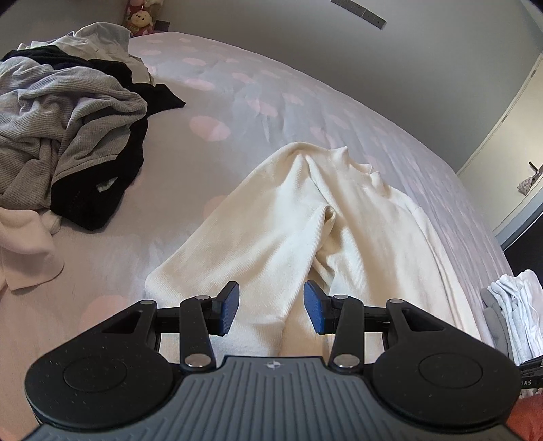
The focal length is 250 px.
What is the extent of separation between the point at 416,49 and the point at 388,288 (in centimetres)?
207.1

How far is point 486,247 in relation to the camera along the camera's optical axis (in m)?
0.662

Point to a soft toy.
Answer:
(139, 20)

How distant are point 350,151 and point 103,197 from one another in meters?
0.518

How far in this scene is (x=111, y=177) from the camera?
0.723 ft

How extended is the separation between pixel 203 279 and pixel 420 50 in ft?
7.296

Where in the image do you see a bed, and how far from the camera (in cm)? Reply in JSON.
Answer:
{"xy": [237, 88], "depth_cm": 54.7}

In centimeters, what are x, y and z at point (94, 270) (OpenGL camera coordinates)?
(-15.7, -3.9, -17.9)

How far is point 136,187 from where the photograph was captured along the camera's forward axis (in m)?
0.253

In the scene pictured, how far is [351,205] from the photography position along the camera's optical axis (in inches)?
15.90

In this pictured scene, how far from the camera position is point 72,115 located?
17.0 centimetres

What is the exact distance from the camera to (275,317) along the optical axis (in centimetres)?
22.3

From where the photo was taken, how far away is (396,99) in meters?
1.713

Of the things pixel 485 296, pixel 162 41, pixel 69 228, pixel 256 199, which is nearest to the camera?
pixel 69 228

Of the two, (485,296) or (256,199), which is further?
(485,296)

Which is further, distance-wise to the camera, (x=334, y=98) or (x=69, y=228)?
(x=334, y=98)

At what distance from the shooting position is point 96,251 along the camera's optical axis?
0.191m

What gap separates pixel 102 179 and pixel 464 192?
1387mm

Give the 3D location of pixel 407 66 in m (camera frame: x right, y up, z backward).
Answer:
(1.066, 1.268, -1.506)
